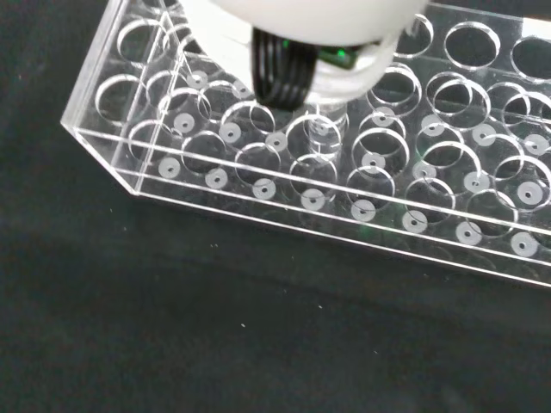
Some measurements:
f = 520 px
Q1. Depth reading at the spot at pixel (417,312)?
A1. Around 233 millimeters.

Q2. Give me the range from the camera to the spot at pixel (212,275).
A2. Around 243 millimeters.

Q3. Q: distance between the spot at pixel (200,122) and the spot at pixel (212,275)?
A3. Around 76 millimeters.

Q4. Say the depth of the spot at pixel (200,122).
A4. Around 261 millimeters.

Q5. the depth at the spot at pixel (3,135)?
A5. Around 270 millimeters.

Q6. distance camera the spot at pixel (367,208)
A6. Around 246 millimeters.

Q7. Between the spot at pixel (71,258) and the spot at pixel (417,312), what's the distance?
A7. Around 161 millimeters.

